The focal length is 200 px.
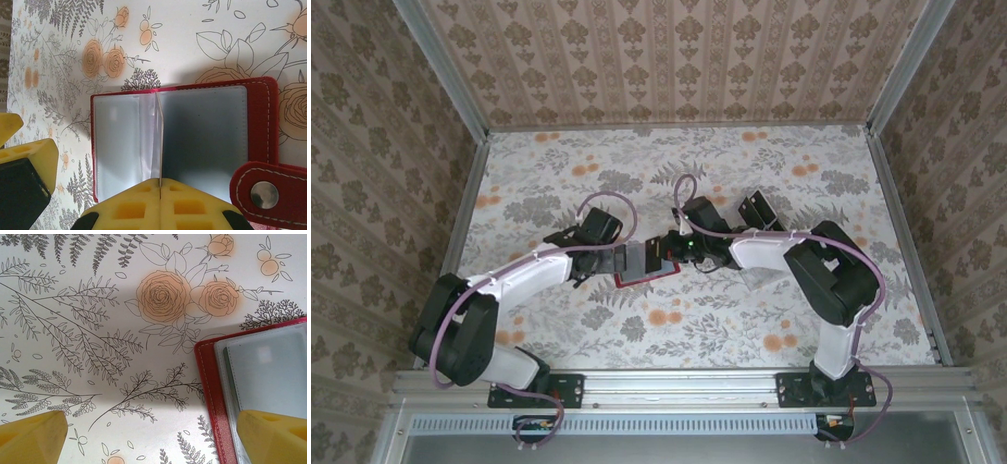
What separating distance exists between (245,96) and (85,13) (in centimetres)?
19.9

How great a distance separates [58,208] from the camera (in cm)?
27.2

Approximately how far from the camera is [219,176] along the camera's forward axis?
0.096 metres

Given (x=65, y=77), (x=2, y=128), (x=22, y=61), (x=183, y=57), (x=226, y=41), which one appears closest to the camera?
(x=226, y=41)

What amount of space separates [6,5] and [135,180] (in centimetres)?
56.3

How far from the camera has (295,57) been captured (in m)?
0.088

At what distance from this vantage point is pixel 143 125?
13.3 centimetres

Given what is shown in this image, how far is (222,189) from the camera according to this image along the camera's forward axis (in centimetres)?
9.6

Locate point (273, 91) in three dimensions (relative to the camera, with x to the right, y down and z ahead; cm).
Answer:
(5.4, -1.1, 8.8)

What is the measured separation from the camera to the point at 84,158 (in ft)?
0.721

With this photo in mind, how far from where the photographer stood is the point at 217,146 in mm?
96

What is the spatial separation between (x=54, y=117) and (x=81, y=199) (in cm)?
11.7

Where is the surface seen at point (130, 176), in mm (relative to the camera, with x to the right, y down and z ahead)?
(-16, 43, 142)

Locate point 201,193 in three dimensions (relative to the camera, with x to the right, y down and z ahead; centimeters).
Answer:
(1.8, 2.9, 7.5)

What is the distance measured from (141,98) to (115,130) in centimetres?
3.5

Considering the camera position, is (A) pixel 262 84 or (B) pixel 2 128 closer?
(A) pixel 262 84

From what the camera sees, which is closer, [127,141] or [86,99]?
[127,141]

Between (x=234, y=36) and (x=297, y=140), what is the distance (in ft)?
0.202

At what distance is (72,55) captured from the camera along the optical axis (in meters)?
0.237

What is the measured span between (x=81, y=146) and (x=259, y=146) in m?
0.190

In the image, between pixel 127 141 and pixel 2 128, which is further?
pixel 2 128

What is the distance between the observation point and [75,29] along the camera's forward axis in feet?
0.760

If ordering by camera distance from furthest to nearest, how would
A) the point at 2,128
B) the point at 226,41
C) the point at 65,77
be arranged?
the point at 65,77
the point at 2,128
the point at 226,41
